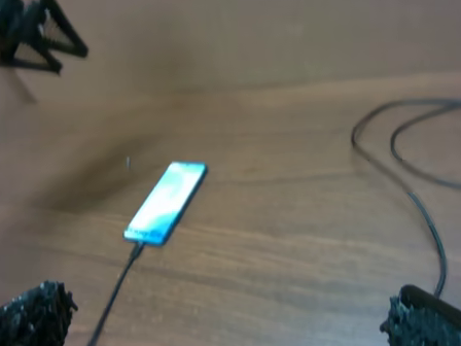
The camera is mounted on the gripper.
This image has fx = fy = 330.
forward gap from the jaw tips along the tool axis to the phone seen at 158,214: 14 inches
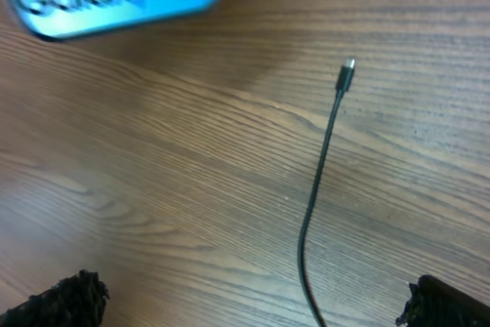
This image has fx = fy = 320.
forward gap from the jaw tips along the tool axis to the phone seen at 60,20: 2 inches
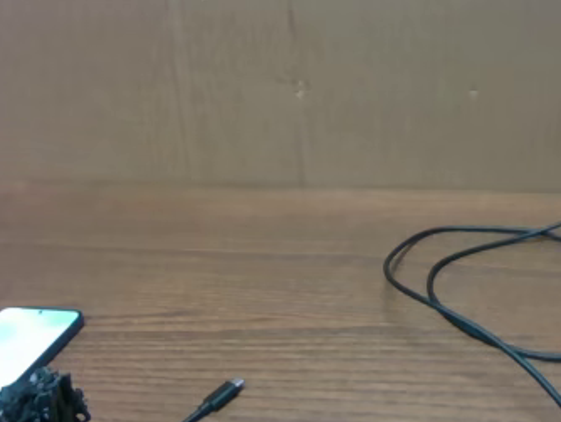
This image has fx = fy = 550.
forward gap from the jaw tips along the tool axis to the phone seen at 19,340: 10 inches
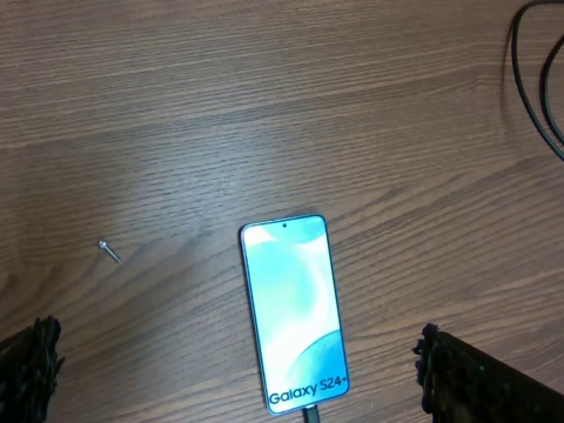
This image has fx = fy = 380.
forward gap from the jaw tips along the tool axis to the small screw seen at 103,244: 7 inches
